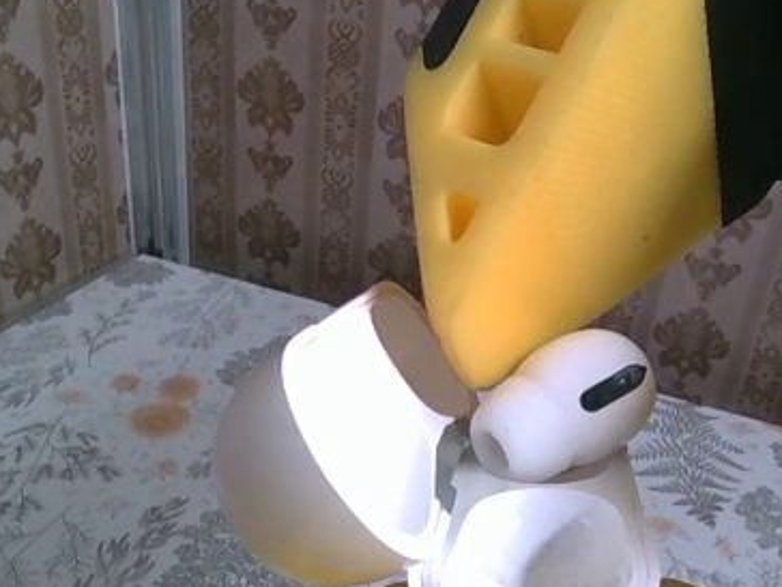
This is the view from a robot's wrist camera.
(1) I'm about to grab the white earbud. How wide is it?
Solution: approximately 1.4 centimeters
(2) how big is the white earbud lengthwise
Solution: approximately 2.2 centimeters
